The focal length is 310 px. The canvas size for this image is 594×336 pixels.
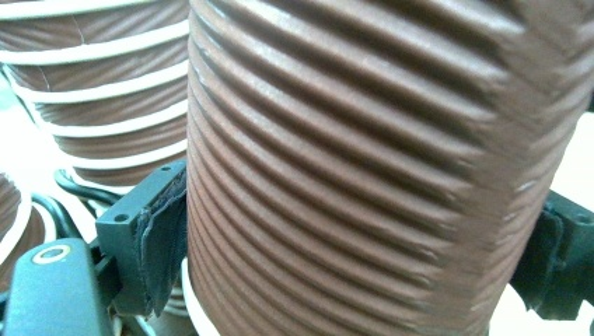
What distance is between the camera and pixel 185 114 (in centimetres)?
13.3

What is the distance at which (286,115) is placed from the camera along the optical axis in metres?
0.049

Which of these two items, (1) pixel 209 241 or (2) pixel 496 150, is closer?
(2) pixel 496 150

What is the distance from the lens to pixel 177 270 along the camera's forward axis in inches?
3.25

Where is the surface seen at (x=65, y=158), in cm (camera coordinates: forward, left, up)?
(13.8, 10.6, 0.4)

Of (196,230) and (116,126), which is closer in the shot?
(196,230)

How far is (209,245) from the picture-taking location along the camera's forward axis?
6.6 cm

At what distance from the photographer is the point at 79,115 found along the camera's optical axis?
4.61 inches

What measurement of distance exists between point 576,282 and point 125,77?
0.148 meters

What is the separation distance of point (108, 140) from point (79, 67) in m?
0.030

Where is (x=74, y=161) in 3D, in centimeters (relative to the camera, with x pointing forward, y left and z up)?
(13.5, 9.9, 0.3)

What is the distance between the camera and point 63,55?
0.102 m

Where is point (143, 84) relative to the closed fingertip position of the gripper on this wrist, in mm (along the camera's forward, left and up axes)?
(5, 69, 34)

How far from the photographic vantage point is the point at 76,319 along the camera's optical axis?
1.87 inches

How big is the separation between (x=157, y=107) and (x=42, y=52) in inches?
1.54

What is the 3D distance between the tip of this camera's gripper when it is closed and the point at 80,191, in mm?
115

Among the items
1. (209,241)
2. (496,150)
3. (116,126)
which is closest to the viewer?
(496,150)

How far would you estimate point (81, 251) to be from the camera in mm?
63

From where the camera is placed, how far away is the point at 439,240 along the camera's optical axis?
1.95 inches

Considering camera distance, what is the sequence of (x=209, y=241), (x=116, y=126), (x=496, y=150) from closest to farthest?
(x=496, y=150)
(x=209, y=241)
(x=116, y=126)

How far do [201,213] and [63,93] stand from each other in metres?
0.087

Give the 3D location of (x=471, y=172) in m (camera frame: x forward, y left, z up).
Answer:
(0.045, -0.026, -0.001)

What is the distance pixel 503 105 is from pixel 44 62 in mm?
133

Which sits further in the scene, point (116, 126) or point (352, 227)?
point (116, 126)

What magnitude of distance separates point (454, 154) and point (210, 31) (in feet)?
0.146

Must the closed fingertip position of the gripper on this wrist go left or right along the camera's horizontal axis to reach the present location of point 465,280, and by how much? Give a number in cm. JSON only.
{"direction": "right", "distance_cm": 2.0}

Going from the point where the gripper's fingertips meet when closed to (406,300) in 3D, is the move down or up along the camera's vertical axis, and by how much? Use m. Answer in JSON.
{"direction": "down", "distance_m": 0.021}
